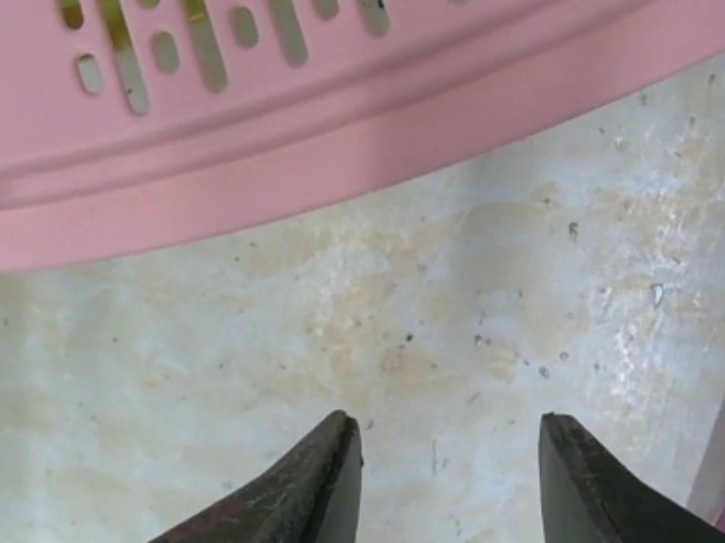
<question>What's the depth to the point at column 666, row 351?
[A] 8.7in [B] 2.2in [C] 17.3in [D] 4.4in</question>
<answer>A</answer>
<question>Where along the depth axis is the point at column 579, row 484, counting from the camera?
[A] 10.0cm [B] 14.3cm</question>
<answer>A</answer>
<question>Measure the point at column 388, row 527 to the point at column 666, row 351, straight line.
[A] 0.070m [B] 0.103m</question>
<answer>B</answer>
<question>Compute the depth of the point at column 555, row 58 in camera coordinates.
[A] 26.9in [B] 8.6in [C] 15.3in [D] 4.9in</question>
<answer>D</answer>
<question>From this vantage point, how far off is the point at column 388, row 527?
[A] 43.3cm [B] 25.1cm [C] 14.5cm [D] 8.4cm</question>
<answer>B</answer>
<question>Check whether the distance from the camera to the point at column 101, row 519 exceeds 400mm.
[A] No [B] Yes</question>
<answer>A</answer>
